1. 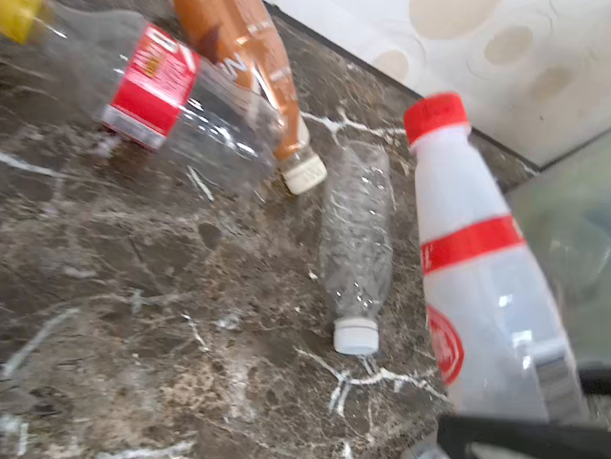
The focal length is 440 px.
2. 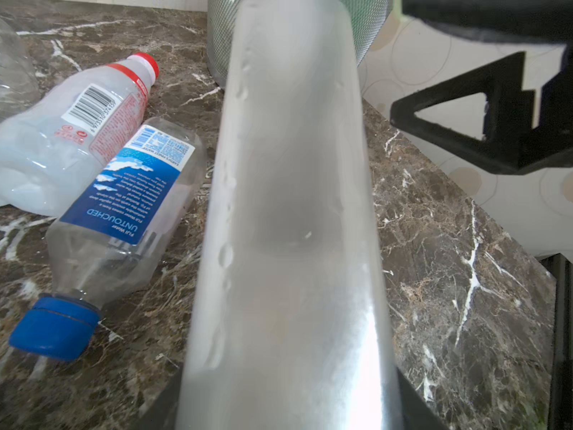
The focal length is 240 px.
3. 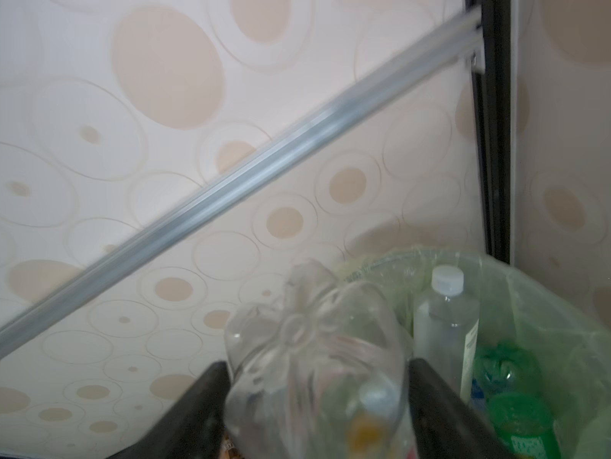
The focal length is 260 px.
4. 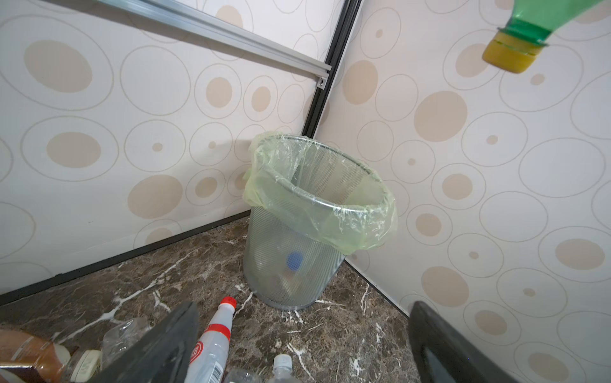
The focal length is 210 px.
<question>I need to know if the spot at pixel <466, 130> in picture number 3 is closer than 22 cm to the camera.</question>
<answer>No</answer>
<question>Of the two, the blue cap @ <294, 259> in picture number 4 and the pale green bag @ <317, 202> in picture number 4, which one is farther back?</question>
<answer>That's the blue cap.</answer>
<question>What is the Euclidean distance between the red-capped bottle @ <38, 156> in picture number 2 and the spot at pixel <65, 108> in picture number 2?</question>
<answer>Roughly 4.4 cm.</answer>
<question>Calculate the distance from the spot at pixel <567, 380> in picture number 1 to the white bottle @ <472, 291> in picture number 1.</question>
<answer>Close to 5.1 cm.</answer>
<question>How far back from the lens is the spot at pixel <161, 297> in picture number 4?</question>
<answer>The camera is 40.2 cm from the spot at pixel <161, 297> in picture number 4.</answer>
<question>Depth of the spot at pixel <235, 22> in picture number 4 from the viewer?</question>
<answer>It's 39.3 cm away.</answer>
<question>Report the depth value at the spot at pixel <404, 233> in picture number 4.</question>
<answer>Looks like 59.7 cm.</answer>
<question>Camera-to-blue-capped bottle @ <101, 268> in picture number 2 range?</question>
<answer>Roughly 13.1 cm.</answer>
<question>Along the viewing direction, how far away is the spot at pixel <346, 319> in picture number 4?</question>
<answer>Its depth is about 49.3 cm.</answer>
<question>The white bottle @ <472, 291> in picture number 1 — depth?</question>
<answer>I'd estimate 18.6 cm.</answer>
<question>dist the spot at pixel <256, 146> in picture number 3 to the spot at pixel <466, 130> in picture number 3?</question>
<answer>Straight line: 29.6 cm.</answer>
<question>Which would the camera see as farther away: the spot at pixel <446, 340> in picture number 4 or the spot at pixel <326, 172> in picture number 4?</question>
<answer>Looks like the spot at pixel <326, 172> in picture number 4.</answer>
